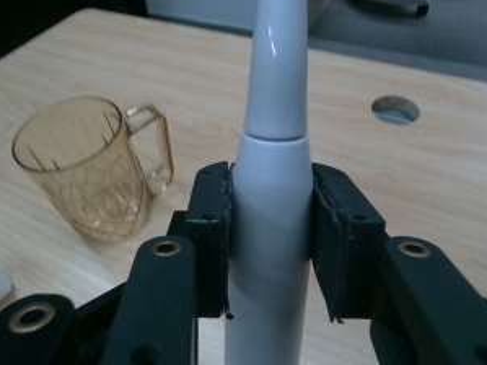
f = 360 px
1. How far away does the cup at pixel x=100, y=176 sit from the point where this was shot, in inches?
It's roughly 9.5 inches from the lens.
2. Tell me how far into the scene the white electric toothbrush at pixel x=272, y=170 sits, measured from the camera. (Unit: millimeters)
That's 86 millimeters.
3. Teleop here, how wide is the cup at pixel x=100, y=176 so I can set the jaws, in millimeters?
I'd estimate 100 millimeters.
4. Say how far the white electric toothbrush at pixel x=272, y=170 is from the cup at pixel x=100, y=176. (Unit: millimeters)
Somewhere around 186 millimeters.
